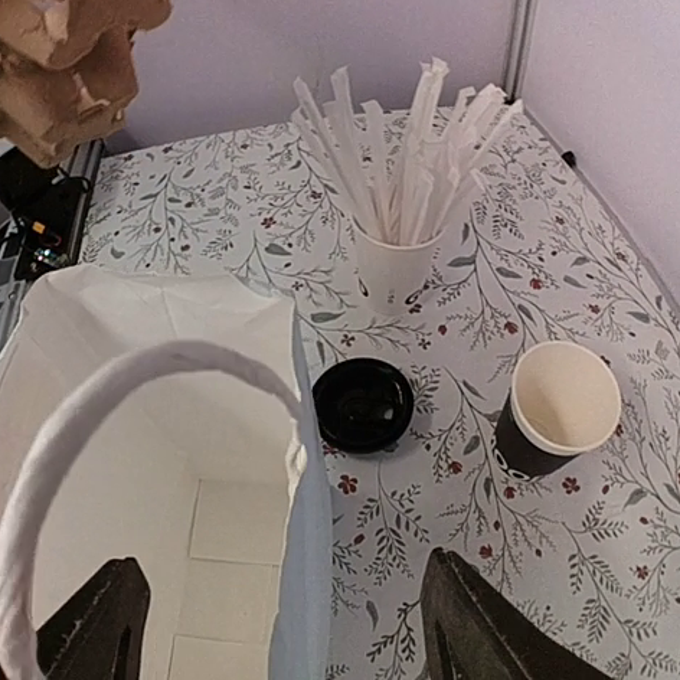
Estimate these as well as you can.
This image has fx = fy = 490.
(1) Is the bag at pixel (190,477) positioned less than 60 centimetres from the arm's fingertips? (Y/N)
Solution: Y
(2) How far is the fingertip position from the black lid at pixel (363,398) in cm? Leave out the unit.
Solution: 34.8
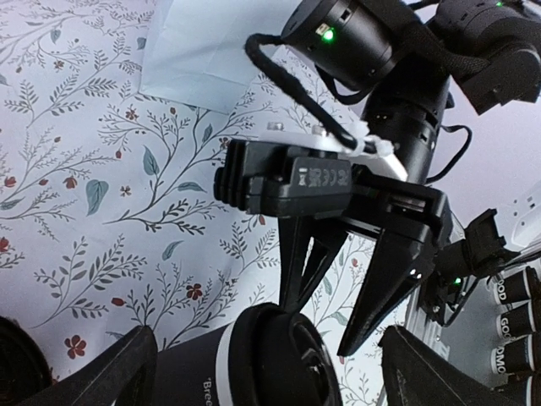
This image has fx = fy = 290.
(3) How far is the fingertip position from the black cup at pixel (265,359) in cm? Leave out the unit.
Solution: 1.5
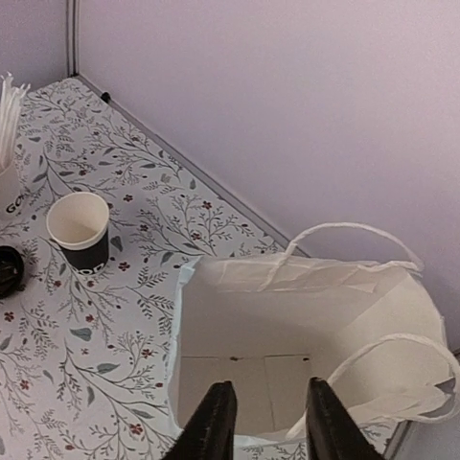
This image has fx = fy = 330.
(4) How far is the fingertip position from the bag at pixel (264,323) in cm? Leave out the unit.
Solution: 25.0
